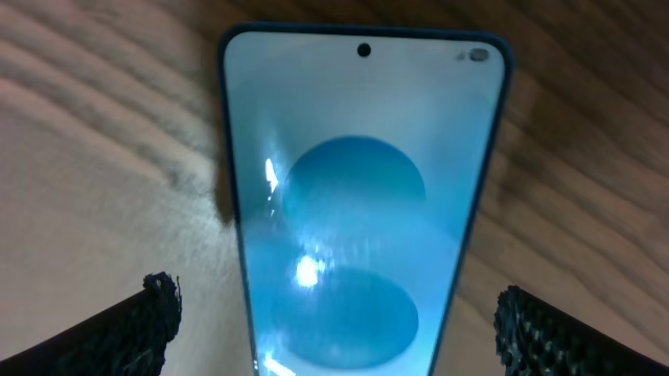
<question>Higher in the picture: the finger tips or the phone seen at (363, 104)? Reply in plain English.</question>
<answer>In the picture, the phone seen at (363, 104) appears higher than the finger tips.</answer>
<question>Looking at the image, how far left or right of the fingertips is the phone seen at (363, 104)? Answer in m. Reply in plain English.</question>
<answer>0.008 meters right or so.</answer>
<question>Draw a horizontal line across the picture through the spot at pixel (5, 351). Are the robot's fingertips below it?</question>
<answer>No.</answer>
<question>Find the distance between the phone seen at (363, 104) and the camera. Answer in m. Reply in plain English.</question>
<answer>It's 0.093 meters away.</answer>
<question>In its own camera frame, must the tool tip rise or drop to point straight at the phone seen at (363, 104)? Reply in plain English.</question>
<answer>Camera frame says up.</answer>
